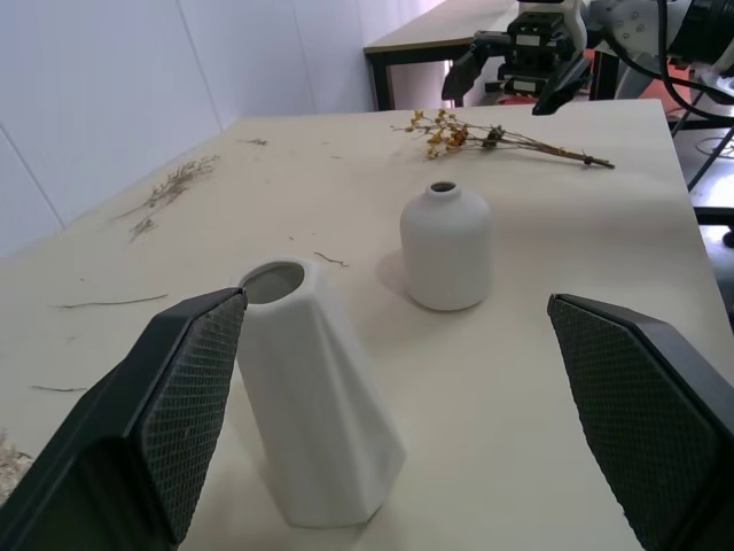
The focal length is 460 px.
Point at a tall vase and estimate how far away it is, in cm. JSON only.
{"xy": [335, 452], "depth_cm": 20.4}
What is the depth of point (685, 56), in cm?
38.4
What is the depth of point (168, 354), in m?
0.068
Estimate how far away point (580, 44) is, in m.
0.370
